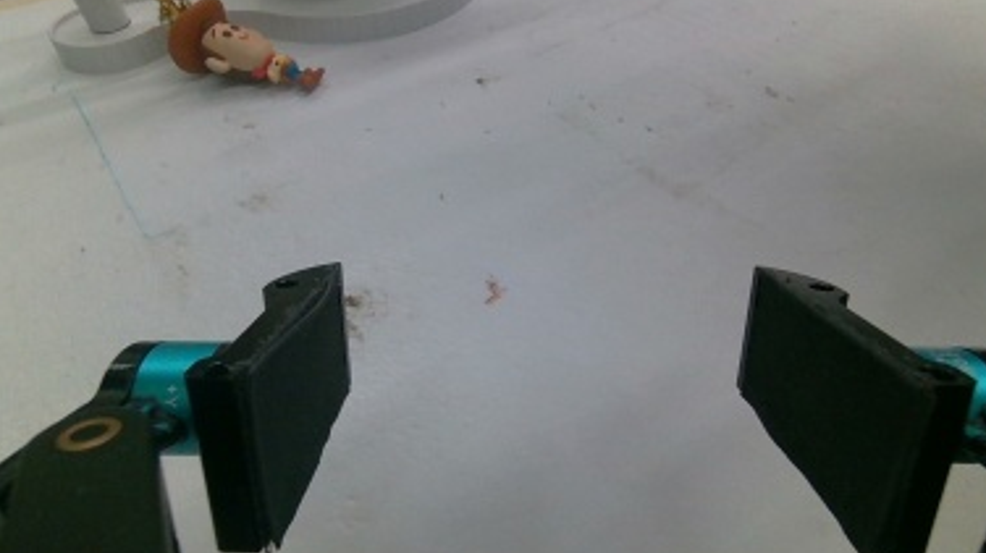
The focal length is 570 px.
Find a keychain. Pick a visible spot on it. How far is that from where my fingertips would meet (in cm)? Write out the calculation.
Where the fingertips would meet: at (539, 310), depth ≈ 11.4 cm
Keychain: at (213, 45), depth ≈ 28.6 cm
Ahead = object depth − fingertip depth = 28.6 − 11.4 = 17.2 cm
Right of the fingertips ≈ -15.0 cm
Down from the fingertips ≈ -12.3 cm
Total distance = √(ahead² + right² + down²) = √(17.2² + (-15.0)² + (-12.3)²) = 25.9 cm
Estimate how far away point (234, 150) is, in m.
0.263
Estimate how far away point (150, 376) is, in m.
0.076
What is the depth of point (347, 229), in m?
0.226
